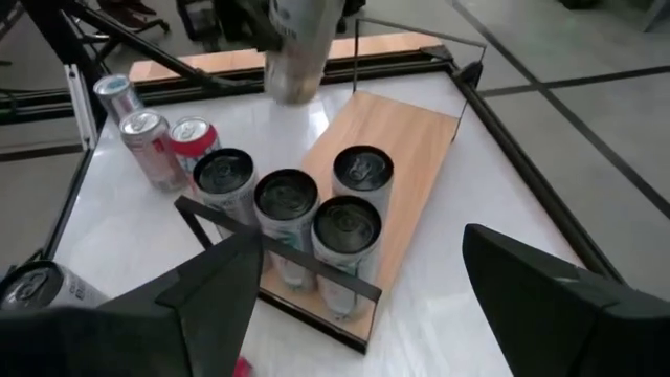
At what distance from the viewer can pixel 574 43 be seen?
250.1cm

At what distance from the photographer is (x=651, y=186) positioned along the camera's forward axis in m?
1.586

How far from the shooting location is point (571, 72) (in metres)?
2.250

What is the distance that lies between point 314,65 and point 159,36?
282.8 cm

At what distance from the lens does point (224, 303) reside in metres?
0.078

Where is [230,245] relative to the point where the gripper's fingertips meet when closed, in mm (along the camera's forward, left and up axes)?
(-20, 38, 3)

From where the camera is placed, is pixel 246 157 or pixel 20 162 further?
pixel 20 162

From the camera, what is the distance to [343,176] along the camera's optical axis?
0.301 meters

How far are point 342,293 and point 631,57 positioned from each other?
3.097 metres

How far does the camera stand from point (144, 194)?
545mm

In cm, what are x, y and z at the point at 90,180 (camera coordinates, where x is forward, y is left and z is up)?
(56.9, 41.2, 1.0)

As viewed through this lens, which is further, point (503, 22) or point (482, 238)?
point (503, 22)

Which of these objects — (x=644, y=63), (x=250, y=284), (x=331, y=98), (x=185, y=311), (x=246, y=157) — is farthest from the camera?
(x=644, y=63)

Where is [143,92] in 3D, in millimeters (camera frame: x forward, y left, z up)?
(723, 408, 202)

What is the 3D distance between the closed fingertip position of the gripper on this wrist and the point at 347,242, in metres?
0.152

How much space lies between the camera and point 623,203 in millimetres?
1524

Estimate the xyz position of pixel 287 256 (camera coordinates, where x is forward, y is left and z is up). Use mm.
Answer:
(275, 38, -56)

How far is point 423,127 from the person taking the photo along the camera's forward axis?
1.847ft

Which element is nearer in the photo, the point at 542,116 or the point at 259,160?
the point at 259,160

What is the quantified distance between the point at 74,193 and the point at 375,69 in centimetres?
61.6

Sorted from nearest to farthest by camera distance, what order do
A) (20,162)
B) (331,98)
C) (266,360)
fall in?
(266,360), (331,98), (20,162)

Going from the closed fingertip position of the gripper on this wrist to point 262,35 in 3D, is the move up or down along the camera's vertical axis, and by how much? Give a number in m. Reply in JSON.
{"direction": "up", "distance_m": 0.150}

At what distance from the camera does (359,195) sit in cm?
29.3

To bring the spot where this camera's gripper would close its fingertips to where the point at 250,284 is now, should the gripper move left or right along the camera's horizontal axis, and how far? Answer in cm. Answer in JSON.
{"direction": "left", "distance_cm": 3.3}

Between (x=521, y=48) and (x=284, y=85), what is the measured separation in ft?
8.945

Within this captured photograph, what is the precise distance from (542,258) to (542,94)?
7.963 feet

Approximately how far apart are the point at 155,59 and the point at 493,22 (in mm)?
2904
